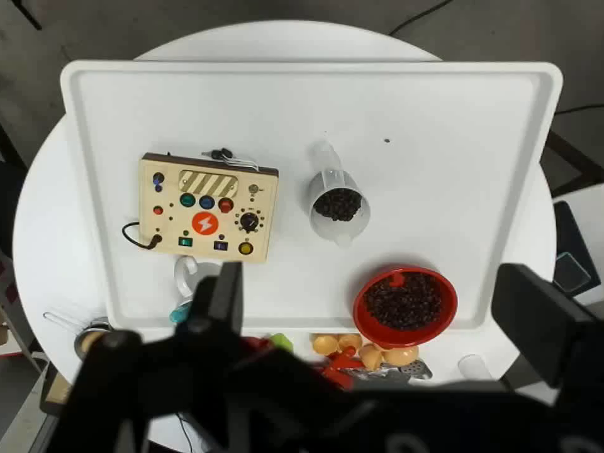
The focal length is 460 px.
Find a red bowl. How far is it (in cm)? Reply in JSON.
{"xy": [392, 338], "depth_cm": 79.6}
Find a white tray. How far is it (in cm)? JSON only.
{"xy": [462, 114], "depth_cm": 64.0}
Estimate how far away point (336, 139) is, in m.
0.661
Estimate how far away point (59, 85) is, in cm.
148.6
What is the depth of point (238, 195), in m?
0.669
